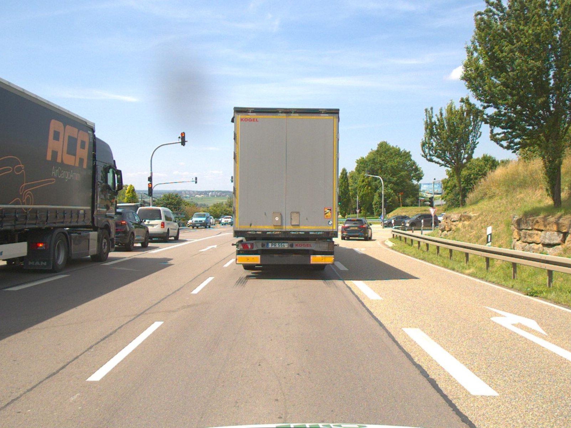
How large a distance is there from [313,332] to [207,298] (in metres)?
3.41

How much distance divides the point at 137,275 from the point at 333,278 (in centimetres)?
490

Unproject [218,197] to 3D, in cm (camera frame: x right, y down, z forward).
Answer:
(-155, -38, 1341)

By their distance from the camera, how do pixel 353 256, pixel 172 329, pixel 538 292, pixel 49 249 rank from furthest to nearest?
pixel 353 256 > pixel 49 249 > pixel 538 292 > pixel 172 329

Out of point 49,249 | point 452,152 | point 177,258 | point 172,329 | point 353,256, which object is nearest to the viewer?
point 172,329

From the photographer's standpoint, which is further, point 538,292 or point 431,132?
point 431,132

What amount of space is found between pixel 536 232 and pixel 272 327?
1329 centimetres

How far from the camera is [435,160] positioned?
31.1 m

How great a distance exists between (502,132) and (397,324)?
12.3 m

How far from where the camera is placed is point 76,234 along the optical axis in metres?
15.7

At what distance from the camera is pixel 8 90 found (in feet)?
38.3

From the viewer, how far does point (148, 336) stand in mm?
7276

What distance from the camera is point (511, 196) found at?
85.4 feet

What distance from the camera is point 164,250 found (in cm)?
2447

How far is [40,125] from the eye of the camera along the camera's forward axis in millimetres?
13248

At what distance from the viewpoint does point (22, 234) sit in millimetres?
14290

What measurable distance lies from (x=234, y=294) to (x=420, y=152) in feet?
72.0

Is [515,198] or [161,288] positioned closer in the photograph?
[161,288]

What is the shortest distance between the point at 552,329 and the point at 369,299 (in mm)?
3451

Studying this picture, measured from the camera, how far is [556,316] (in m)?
9.21

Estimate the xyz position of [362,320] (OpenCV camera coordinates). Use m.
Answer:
(1.14, 1.50, 8.51)

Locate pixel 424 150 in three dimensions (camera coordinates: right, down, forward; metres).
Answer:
(7.48, -3.25, 30.90)

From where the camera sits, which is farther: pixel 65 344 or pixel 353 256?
pixel 353 256
